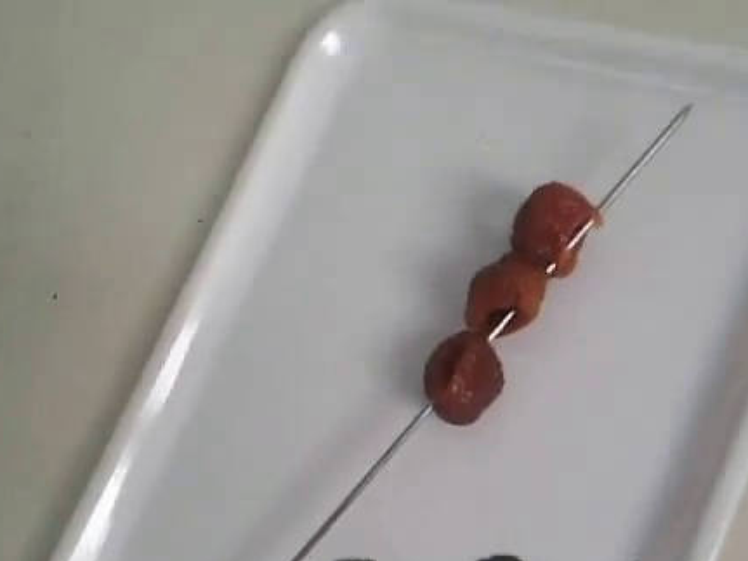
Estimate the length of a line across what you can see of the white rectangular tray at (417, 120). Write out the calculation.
True span ≈ 18.8 cm
Edge pixels: (184, 291), (733, 509)
Span in the image = √((733 - 184)² + (509 - 291)²) = 591 px
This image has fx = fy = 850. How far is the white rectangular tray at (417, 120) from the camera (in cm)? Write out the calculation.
Depth = focal length · true span / span in the image = 850 · 18.8 / 591 = 27.0 cm
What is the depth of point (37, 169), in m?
0.341
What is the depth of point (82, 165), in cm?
33.3
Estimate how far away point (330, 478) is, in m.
0.270
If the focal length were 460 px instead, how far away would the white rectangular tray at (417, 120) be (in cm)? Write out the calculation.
Depth = focal length · true span / span in the image = 460 · 18.8 / 591 = 14.6 cm
